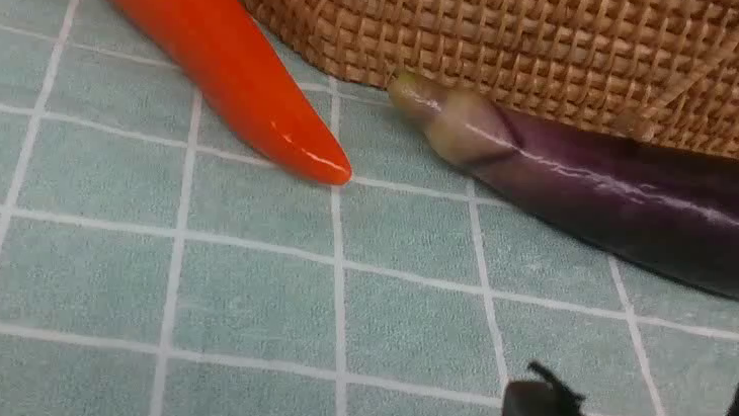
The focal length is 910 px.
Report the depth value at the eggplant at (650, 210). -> 0.304 metres
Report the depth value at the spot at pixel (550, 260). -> 0.323 metres
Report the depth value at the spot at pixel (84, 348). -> 0.237 metres
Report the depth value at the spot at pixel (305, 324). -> 0.268 metres
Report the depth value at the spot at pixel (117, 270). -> 0.259 metres
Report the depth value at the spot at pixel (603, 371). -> 0.294 metres
